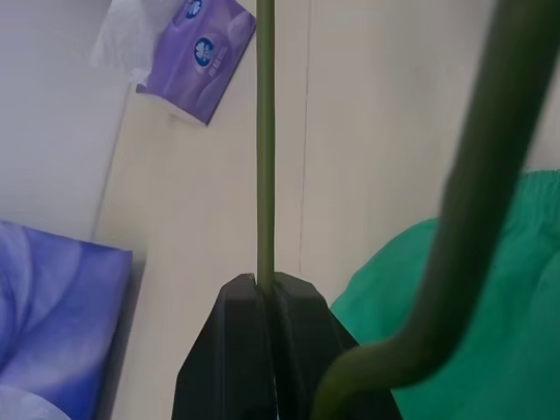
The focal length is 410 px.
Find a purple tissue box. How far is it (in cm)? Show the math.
Position in the image: (203, 42)
Endpoints: (161, 35), (233, 71)
Size in pixels = sqrt((233 - 161)**2 + (71 - 35)**2) = 80 px
Real size ~ 7.9 cm
Distance = focal length * real size / size in pixels = 410 * 7.9 / 80 = 40.5 cm
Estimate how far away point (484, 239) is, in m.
0.059
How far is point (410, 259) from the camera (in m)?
0.174
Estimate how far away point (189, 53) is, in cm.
38.4
